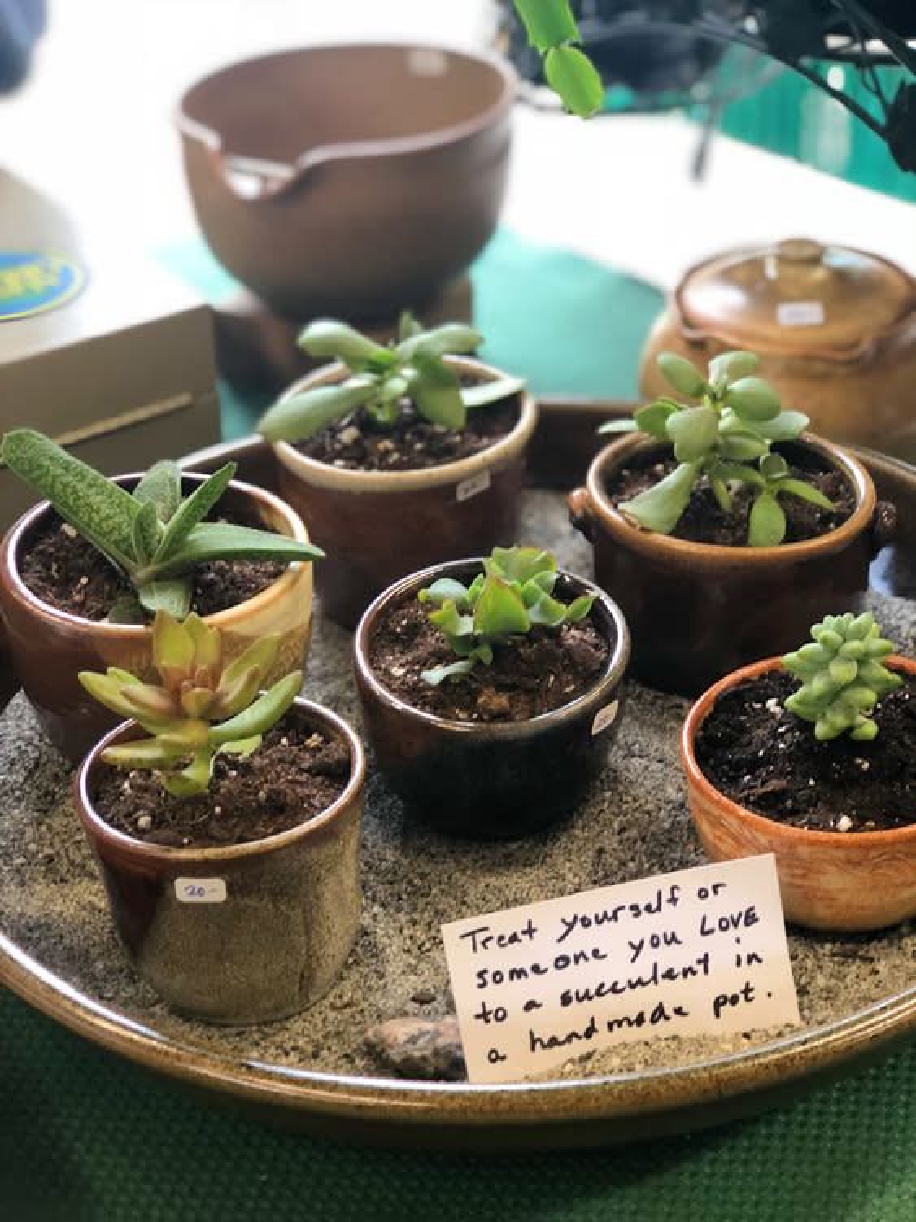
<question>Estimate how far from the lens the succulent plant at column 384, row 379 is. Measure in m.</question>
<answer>0.804 metres</answer>
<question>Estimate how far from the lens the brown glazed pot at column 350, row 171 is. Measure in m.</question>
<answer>0.929 metres</answer>
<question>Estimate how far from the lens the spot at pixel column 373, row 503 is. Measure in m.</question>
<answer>0.779 metres</answer>
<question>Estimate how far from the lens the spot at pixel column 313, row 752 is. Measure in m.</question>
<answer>0.666 metres</answer>
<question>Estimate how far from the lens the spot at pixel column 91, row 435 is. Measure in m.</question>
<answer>0.851 metres</answer>
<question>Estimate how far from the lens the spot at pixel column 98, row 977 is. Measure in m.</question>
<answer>0.670 metres</answer>
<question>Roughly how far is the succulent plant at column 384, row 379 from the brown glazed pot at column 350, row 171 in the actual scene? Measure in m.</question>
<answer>0.166 metres</answer>
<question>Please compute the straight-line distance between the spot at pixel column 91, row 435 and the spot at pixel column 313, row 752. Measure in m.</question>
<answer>0.244 metres</answer>
